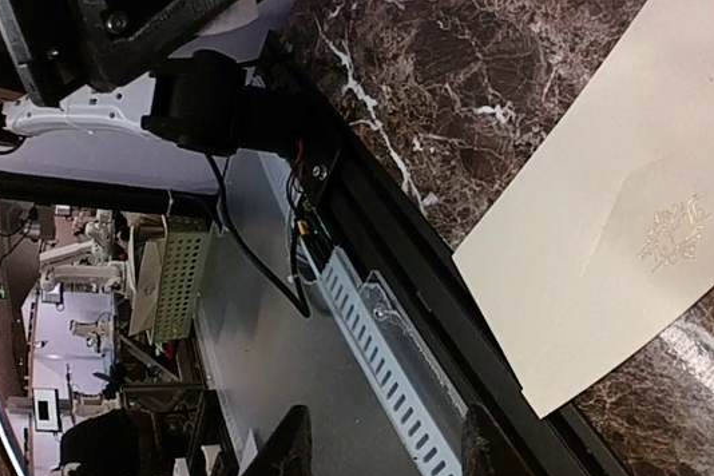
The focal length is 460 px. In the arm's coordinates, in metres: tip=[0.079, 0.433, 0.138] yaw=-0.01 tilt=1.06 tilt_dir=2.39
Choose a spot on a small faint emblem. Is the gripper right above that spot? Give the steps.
Small faint emblem: pixel (674, 231)
Spot straight below the gripper: (630, 343)
Offset right in the picture ≈ 0.023 m
Offset up in the picture ≈ 0.046 m
Picture right, in the arm's axes = (cos(yaw), sin(yaw)) = (cos(-0.01), sin(-0.01)) = (1.000, -0.010)
Picture up, in the arm's axes = (-sin(yaw), cos(yaw)) = (0.010, 1.000)
Move = offset right × picture right + offset up × picture up = 0.023 × (1.000, -0.010) + 0.046 × (0.010, 1.000) = (0.023, 0.046) m
New position = tip + move = (0.079, 0.433) + (0.023, 0.046) = (0.102, 0.479) m
Length of the move = √(0.023² + 0.046²) = 0.051 m
Lined up (within 0.02 m)? 0.051 ≥ 0.02, so no
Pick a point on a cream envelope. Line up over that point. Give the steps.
Cream envelope: pixel (689, 143)
Spot straight below the gripper: (630, 343)
Offset right in the picture ≈ 0.034 m
Offset up in the picture ≈ 0.081 m
Picture right, in the arm's axes = (cos(yaw), sin(yaw)) = (cos(-0.01), sin(-0.01)) = (1.000, -0.010)
Picture up, in the arm's axes = (-sin(yaw), cos(yaw)) = (0.010, 1.000)
Move = offset right × picture right + offset up × picture up = 0.034 × (1.000, -0.010) + 0.081 × (0.010, 1.000) = (0.035, 0.081) m
New position = tip + move = (0.079, 0.433) + (0.035, 0.081) = (0.114, 0.514) m
Length of the move = √(0.035² + 0.081²) = 0.088 m
Lined up before moving (within 0.02 m)? 0.088 ≥ 0.02, so no
